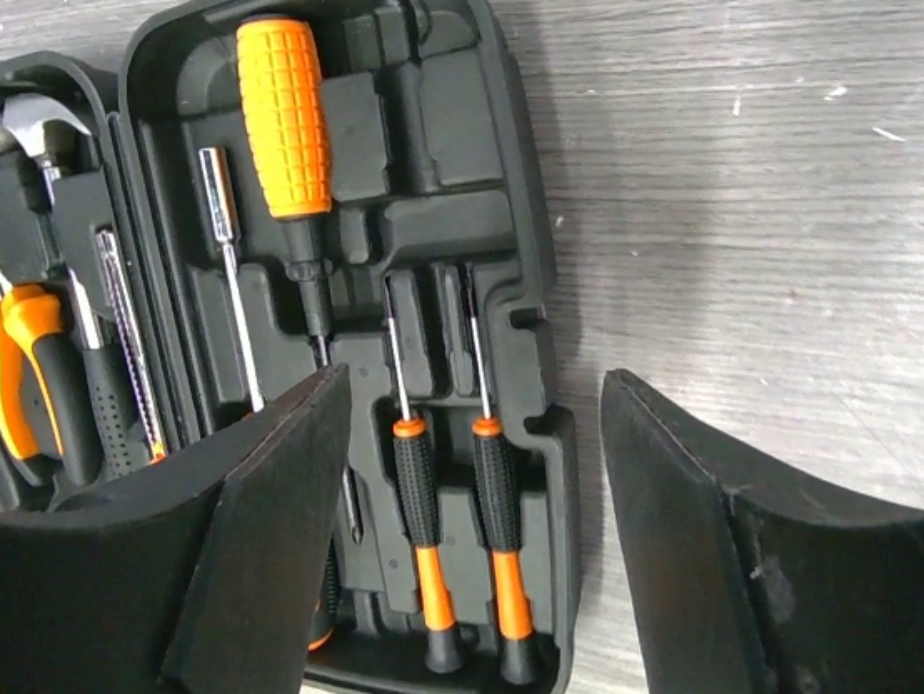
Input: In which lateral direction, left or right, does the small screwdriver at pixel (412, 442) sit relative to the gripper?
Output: left
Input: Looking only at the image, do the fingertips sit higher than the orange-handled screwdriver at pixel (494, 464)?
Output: yes
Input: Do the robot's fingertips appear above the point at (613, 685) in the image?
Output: yes
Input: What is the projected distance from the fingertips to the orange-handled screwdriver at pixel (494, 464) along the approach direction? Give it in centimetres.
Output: approx. 1.2 cm
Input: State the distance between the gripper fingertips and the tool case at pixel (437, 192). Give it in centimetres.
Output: approx. 8.1 cm
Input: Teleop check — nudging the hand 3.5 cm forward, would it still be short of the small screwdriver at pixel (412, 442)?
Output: no
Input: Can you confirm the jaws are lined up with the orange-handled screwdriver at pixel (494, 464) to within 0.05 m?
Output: no
